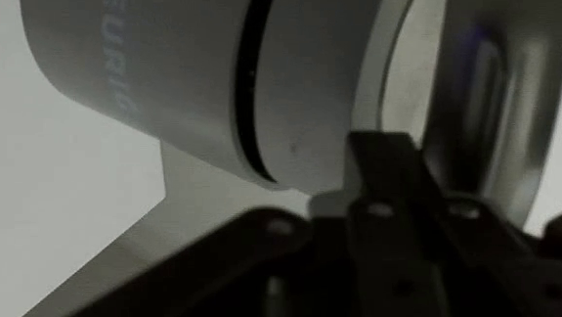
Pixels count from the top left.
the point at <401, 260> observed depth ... 11 cm
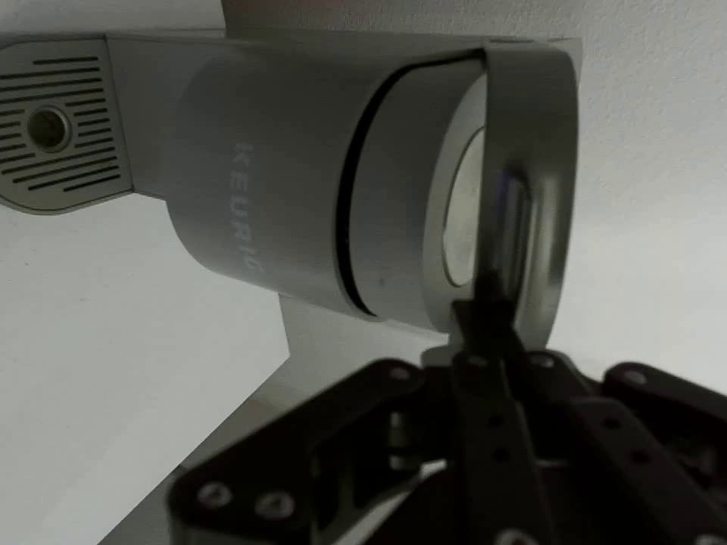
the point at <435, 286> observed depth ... 21 cm
